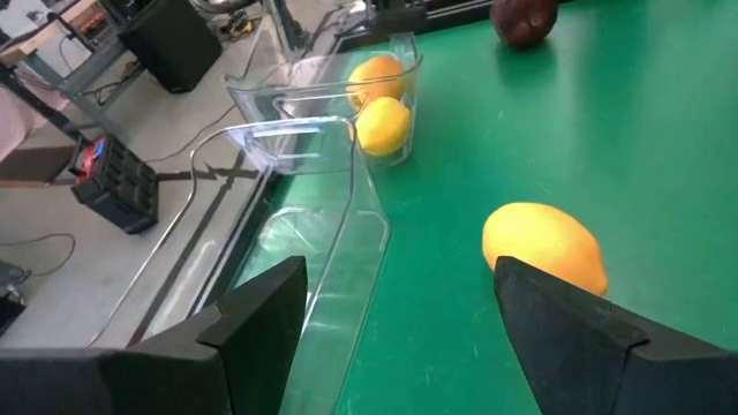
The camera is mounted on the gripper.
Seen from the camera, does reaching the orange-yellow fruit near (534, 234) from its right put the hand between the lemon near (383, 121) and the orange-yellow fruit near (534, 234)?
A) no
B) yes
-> A) no
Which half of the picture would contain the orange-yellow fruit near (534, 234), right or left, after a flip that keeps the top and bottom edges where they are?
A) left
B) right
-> A) left
